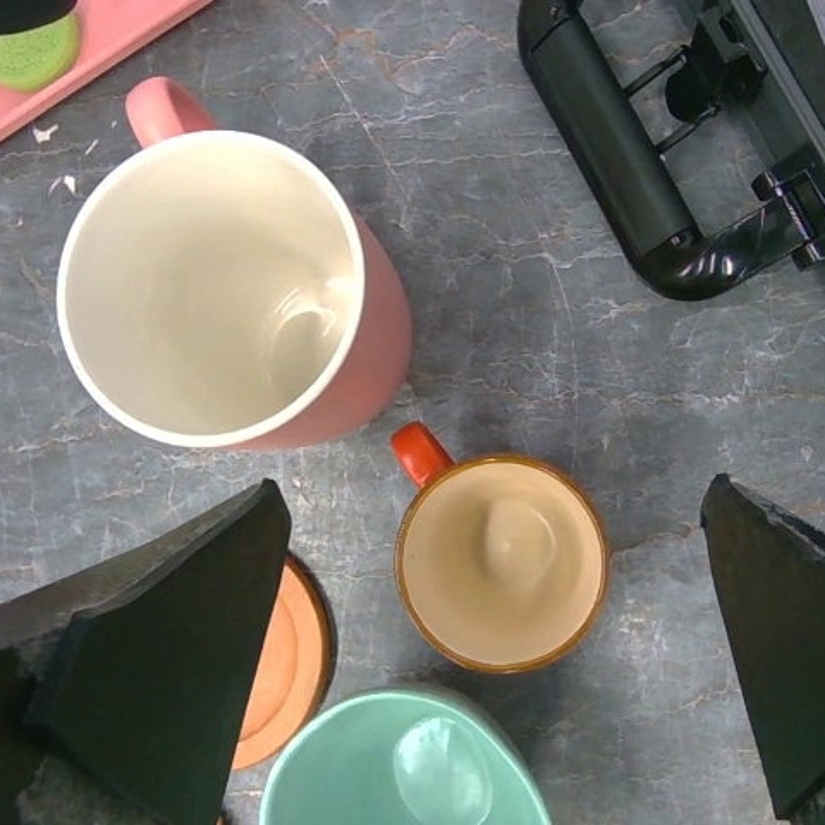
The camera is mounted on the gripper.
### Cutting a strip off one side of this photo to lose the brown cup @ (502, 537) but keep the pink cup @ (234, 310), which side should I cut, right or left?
right

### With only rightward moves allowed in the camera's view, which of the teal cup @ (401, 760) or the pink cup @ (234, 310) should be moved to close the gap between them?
the pink cup

